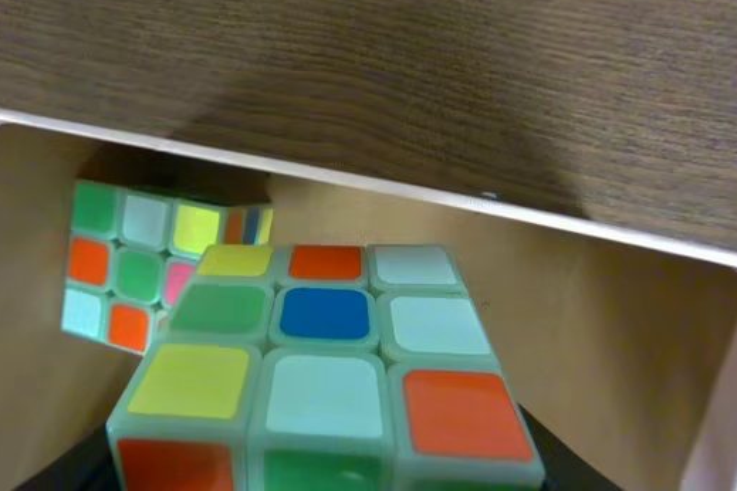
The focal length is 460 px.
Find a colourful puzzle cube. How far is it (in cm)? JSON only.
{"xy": [466, 443], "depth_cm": 6.1}
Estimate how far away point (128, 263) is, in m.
0.16
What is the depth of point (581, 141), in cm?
17.6
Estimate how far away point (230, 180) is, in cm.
20.7
